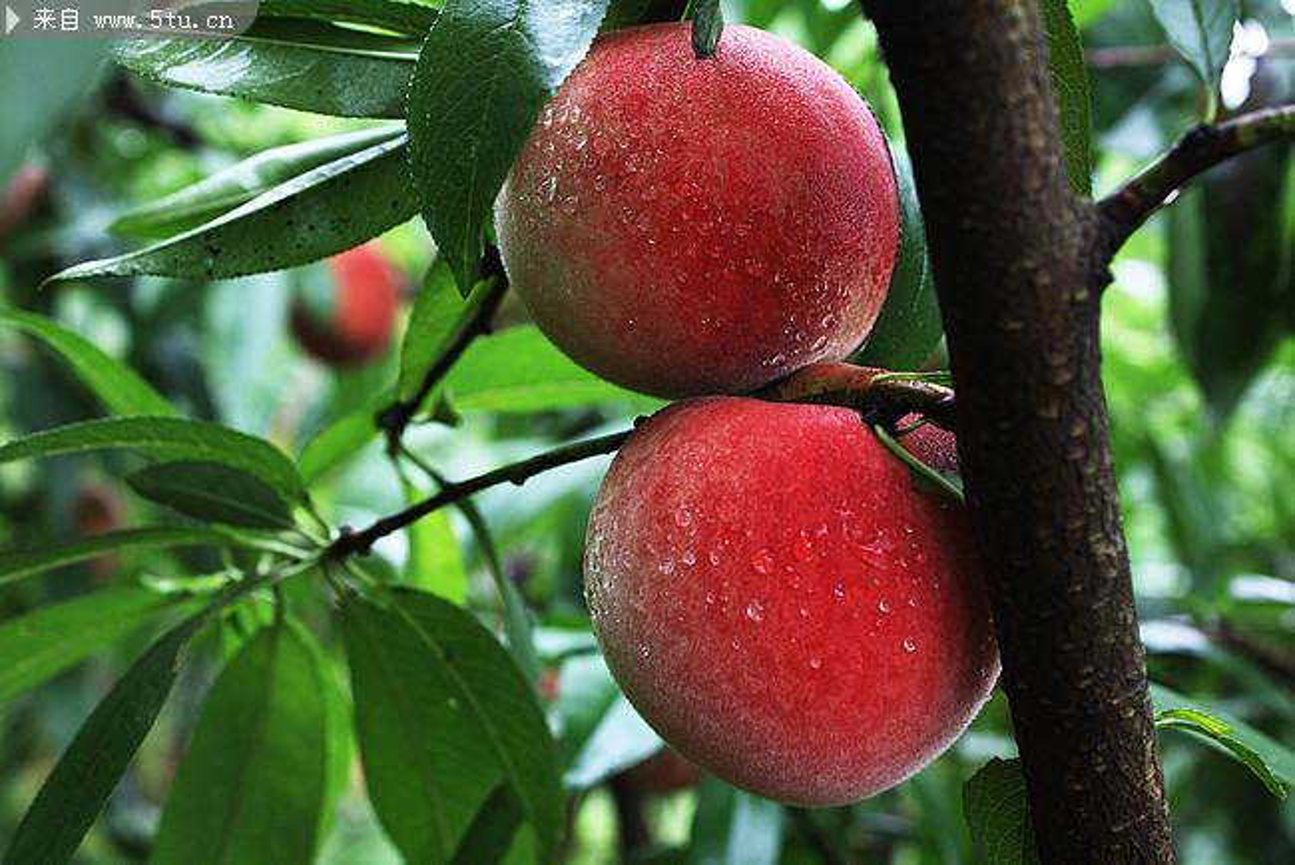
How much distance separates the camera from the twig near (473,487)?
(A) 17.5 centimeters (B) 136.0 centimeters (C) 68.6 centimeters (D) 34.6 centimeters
D
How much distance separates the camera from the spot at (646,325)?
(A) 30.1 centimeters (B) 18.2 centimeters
A
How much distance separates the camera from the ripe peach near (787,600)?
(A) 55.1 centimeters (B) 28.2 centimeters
B
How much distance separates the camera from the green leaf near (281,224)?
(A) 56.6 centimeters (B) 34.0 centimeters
B
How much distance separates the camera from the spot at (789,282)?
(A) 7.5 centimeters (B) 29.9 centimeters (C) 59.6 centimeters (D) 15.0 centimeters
B
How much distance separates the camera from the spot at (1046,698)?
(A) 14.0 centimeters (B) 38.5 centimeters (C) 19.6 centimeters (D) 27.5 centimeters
D
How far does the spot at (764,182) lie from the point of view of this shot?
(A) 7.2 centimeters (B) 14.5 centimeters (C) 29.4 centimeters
C
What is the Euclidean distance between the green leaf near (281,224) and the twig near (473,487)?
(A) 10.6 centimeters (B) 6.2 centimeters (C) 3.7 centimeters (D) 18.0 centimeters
B
